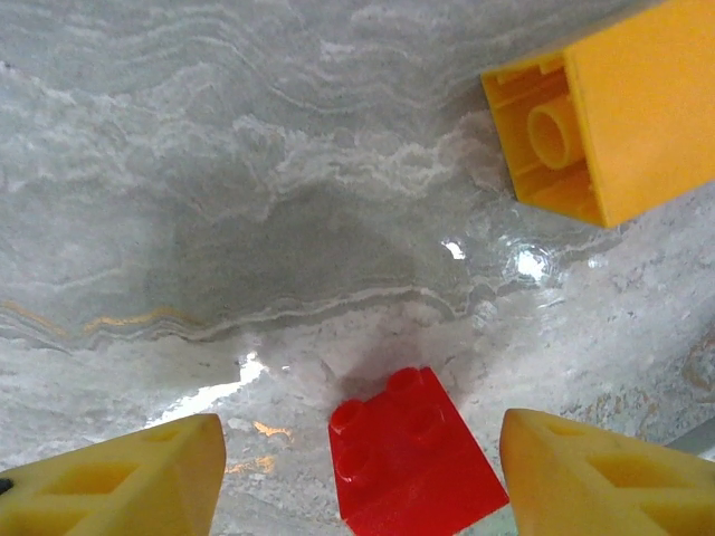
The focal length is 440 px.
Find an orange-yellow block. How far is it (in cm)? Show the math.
Location: (626, 112)
Edges: (591, 35), (657, 206)
Span in pixels = sqrt((657 - 591)^2 + (206 - 35)^2) = 183 px
Actual span ≈ 3.2 cm
Depth = focal length * actual span / span in pixels = 440 * 3.2 / 183 = 7.7 cm
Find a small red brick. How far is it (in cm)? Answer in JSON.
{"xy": [411, 456], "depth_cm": 9.2}
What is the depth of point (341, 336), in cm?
10.9
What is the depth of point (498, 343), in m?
0.117
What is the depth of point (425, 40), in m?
0.092
